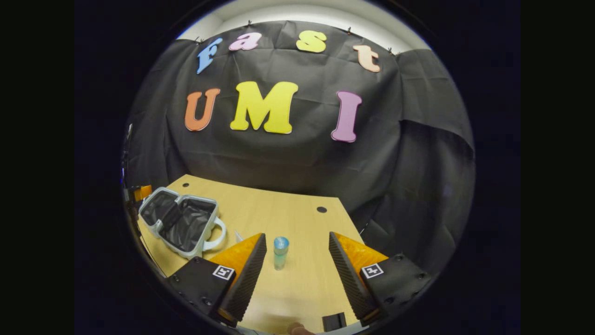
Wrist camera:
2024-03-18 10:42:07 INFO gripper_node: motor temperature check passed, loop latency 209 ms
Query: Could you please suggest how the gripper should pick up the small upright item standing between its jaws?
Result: Grip its sides gently, keeping it upright.
Query: What's the distance from my viewpoint to the bottle near (280, 251)? Report lengths in inches. Round it. Reply in plain English.
Result: Somewhere near 11 inches.
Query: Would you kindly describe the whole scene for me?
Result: A fisheye view shows a gripper's two jaws reaching over a light wooden table, with an open case on the left and a small bluish-green container near the middle. Behind the table hangs a dark cloth decorated with colourful letters.
Query: Point (265, 225) or point (257, 120): which one is nearer the camera? Reply in plain English.
Result: Point (265, 225).
Query: With point (218, 213) as zero, what's the depth of point (326, 134)? Report lengths in inches. Round it. Reply in plain English.
Result: It's 10 inches farther away.
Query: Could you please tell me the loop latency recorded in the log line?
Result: The recorded loop latency is 209 ms.
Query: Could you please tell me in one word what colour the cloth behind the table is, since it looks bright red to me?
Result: Black
